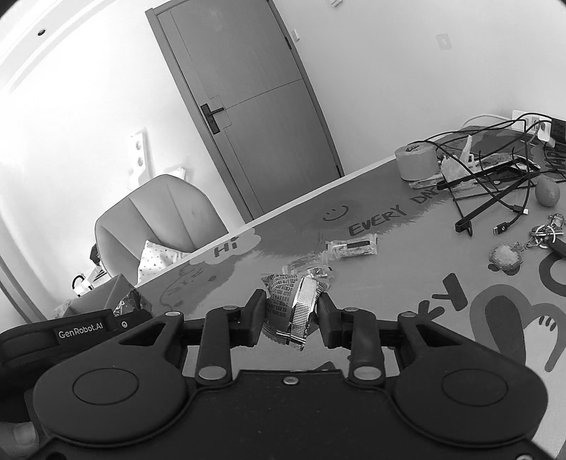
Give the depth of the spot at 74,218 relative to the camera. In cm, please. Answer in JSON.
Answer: {"value_cm": 161}
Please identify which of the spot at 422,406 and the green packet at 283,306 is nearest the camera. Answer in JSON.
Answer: {"value": "spot at 422,406"}
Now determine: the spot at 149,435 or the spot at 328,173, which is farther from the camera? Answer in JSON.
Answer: {"value": "spot at 328,173"}
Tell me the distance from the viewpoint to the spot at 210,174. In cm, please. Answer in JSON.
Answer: {"value_cm": 179}
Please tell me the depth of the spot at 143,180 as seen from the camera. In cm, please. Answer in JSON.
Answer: {"value_cm": 157}
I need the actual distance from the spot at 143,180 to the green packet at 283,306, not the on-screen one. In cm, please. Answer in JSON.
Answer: {"value_cm": 180}
